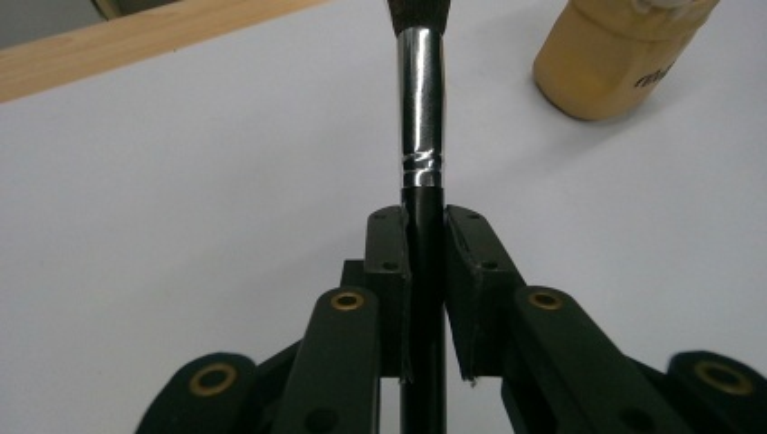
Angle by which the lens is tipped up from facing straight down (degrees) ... 30
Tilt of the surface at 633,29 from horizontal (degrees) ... 88
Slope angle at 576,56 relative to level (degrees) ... 81
